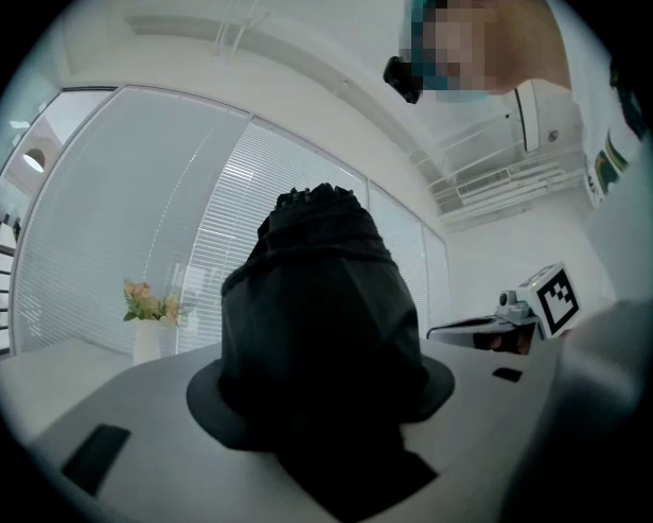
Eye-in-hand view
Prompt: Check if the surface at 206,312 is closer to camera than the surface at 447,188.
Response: Yep.

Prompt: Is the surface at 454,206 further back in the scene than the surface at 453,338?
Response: Yep.

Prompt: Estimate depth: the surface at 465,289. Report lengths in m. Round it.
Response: 2.4 meters.

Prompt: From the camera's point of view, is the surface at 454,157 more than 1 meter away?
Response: Yep.

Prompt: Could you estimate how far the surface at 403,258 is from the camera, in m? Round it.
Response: 1.5 meters.

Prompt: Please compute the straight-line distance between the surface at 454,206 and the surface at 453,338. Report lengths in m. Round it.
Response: 3.6 meters.

